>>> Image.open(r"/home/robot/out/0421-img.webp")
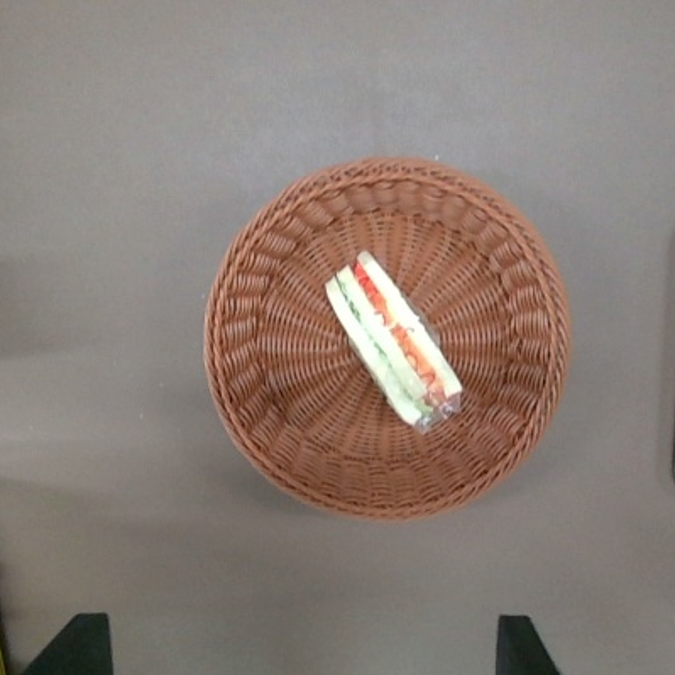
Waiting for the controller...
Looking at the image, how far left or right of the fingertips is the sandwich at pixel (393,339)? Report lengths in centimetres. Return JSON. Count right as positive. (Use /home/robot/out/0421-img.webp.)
{"right_cm": 4.0}
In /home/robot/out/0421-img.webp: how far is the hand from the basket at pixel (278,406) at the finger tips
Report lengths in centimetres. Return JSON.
{"value_cm": 42.5}
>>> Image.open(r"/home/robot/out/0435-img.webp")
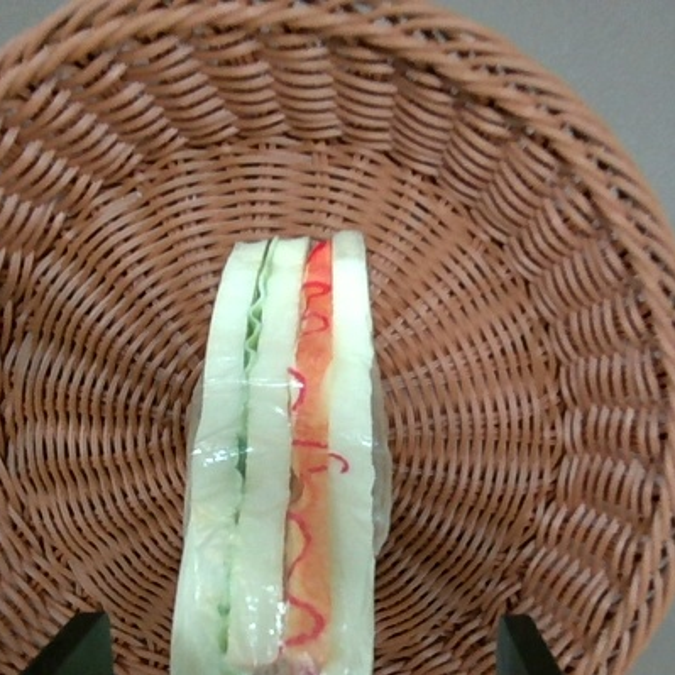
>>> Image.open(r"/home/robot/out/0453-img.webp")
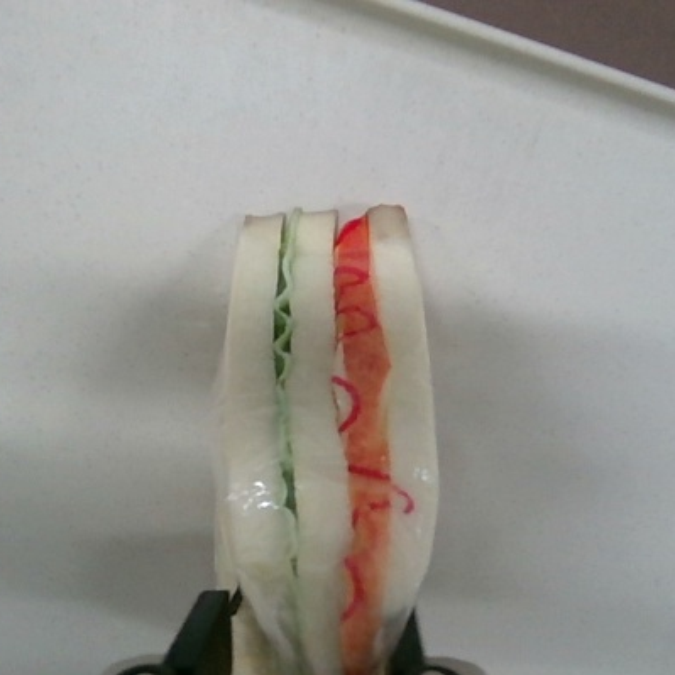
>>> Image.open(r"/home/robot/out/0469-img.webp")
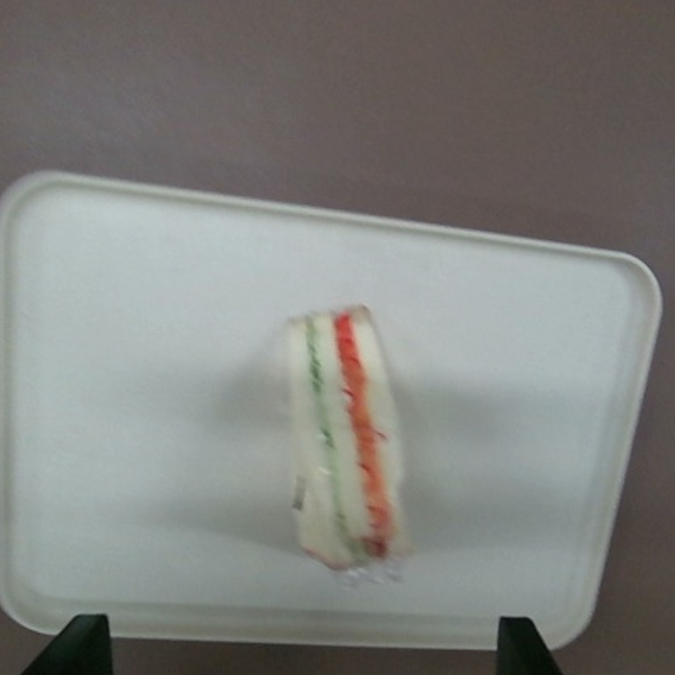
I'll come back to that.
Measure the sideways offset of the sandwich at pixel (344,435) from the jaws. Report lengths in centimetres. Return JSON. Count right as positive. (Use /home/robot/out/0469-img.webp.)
{"right_cm": 0.6}
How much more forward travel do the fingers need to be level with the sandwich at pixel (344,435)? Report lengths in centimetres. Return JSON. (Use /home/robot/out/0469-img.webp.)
{"value_cm": 20.3}
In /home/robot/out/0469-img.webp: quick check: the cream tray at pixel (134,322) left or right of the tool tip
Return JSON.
{"value": "left"}
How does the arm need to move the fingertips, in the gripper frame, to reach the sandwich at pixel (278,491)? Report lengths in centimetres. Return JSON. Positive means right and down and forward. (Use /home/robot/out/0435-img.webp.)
{"right_cm": -0.8, "down_cm": -3.1, "forward_cm": 1.1}
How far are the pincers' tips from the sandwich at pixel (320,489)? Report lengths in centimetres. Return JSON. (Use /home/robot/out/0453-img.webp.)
{"value_cm": 4.4}
